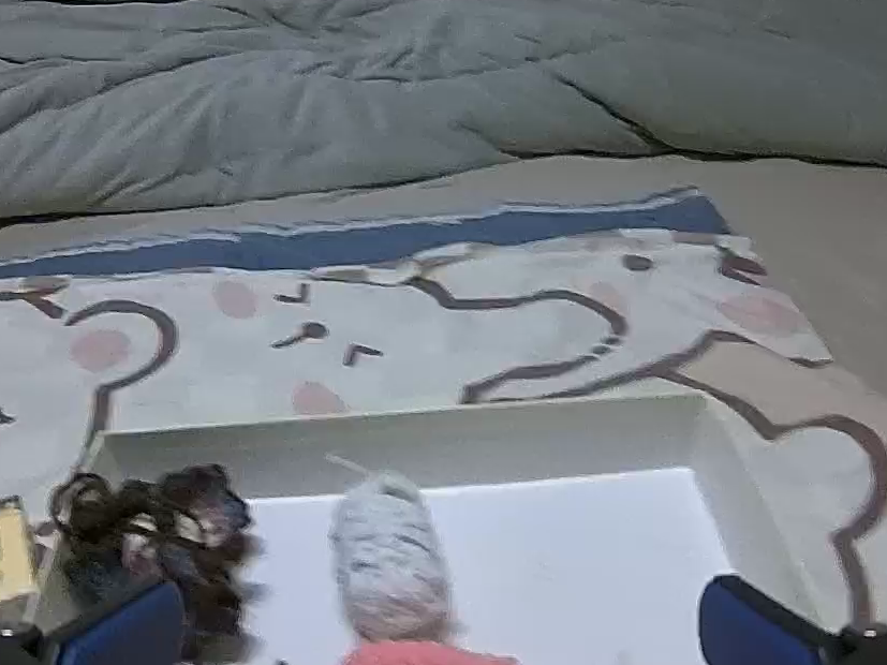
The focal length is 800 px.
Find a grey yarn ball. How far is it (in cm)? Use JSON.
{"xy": [390, 553], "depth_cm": 32.5}
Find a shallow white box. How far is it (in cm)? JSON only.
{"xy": [737, 468], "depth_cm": 36.0}
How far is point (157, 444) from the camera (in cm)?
38.4
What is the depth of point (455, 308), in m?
0.546
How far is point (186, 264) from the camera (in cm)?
60.5
